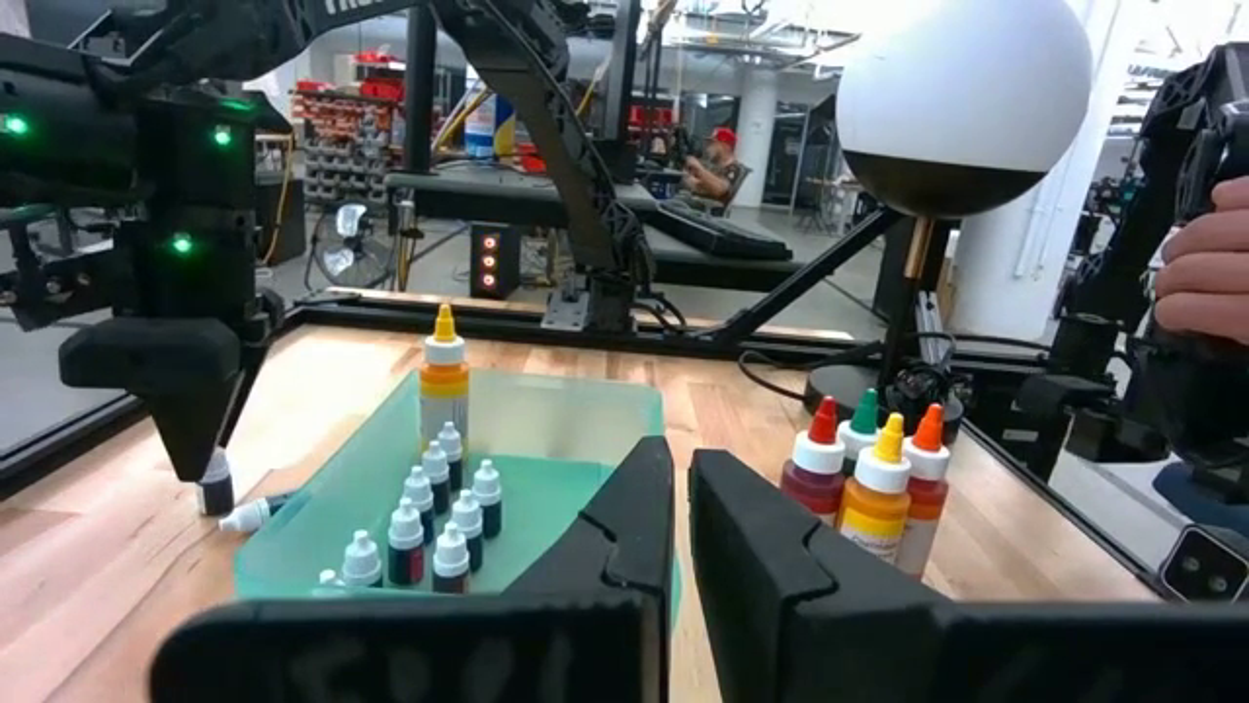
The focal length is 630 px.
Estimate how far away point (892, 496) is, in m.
0.358
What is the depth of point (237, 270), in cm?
33.8
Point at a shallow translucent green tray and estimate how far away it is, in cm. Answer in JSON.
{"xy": [557, 428], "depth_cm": 58.7}
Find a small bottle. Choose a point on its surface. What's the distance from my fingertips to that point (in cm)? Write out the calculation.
Where the fingertips would meet: at (688, 468), depth ≈ 11.0 cm
Small bottle: at (873, 500), depth ≈ 35.7 cm
Forward = object depth − fingertip depth = 35.7 − 11.0 = 24.7 cm
Right of the fingertips ≈ 12.8 cm
Down from the fingertips ≈ 6.2 cm
Straight-line distance = √(forward² + right² + down²) = √(24.7² + 12.8² + 6.2²) = 28.5 cm
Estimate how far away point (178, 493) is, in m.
0.470
